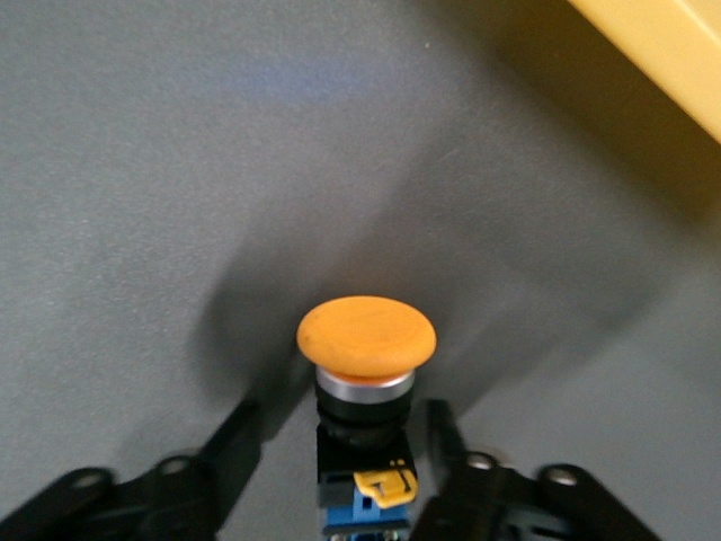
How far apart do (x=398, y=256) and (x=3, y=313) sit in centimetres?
12.1

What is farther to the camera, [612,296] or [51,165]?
[612,296]

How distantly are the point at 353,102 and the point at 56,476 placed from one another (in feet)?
0.528

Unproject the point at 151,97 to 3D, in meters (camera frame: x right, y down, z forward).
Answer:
(-0.056, -0.047, 0.115)

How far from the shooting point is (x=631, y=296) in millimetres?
155

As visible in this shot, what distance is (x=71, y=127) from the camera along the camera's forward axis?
115 mm

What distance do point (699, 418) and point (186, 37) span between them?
23.2 centimetres

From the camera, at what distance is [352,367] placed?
4.50 inches

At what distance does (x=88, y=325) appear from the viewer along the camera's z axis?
0.439 feet

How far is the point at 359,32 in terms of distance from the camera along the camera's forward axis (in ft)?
0.380

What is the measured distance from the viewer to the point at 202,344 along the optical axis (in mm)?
141

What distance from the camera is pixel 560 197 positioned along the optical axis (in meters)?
0.138

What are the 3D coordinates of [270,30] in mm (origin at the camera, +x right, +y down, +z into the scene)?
(-24, -63, 113)

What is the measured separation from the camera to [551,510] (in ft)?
0.321

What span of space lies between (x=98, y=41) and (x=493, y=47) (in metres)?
0.104

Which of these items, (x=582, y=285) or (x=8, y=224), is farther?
(x=582, y=285)

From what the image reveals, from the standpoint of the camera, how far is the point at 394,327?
0.402 feet

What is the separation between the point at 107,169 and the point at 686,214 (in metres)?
0.182

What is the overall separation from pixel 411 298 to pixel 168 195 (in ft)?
0.264

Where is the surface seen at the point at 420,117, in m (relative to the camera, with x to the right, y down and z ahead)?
(0.016, -0.044, 0.125)

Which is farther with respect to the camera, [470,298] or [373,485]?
[470,298]
